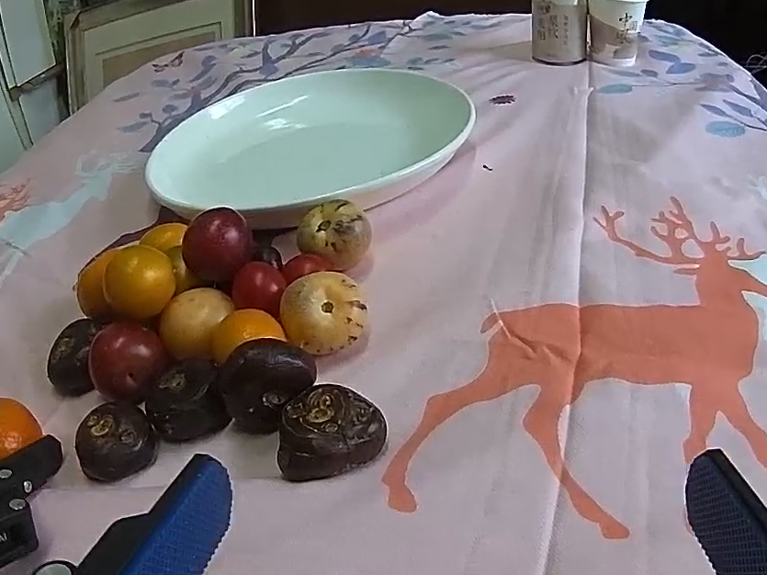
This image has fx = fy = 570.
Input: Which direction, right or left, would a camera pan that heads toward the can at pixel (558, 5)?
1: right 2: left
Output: 1
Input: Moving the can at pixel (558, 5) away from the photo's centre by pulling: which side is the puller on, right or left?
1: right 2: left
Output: 1
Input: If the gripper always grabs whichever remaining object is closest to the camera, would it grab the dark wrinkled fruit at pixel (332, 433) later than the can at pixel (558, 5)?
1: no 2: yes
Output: 1
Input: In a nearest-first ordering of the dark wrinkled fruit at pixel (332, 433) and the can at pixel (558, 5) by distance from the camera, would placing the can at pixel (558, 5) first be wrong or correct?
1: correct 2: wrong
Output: 2
